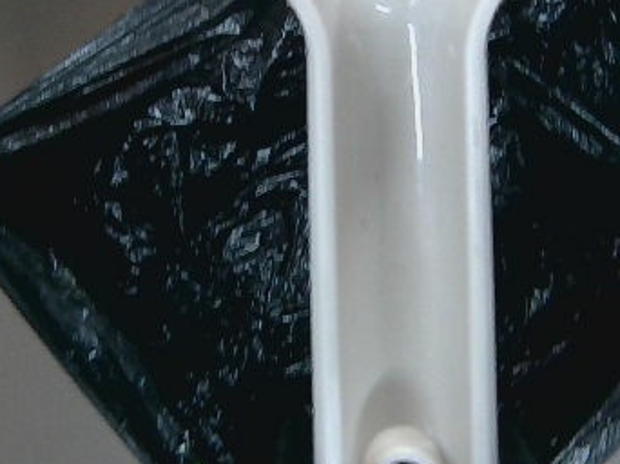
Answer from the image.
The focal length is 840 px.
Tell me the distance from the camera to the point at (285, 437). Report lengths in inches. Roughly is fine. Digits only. 6
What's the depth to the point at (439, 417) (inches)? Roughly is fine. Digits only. 5
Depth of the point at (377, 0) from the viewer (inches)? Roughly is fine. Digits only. 6
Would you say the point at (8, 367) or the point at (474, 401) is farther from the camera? point at (8, 367)
